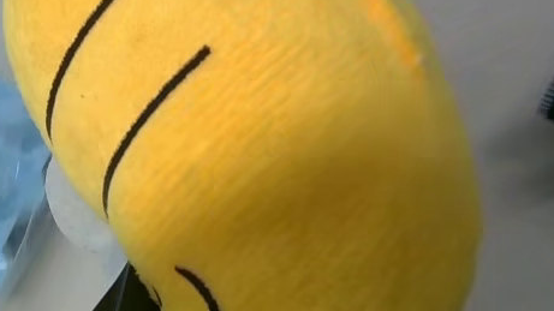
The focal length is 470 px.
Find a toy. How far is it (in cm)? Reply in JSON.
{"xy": [236, 91], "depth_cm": 5.7}
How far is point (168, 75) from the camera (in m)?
0.061
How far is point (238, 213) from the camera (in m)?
0.056
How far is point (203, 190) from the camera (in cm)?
5.6
